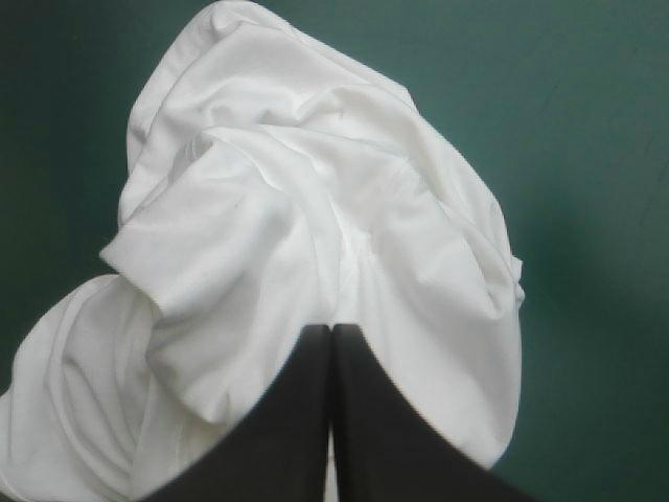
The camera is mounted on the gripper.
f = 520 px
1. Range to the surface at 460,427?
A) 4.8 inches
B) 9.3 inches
B
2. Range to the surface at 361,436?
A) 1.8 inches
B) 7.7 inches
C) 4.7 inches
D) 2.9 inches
D
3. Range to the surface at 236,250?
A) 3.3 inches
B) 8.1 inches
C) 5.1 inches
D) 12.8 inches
B
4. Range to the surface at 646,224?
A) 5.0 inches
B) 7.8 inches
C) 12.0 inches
C
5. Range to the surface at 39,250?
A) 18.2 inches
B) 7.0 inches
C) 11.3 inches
C
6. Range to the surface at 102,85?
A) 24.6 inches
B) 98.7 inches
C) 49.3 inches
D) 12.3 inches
D
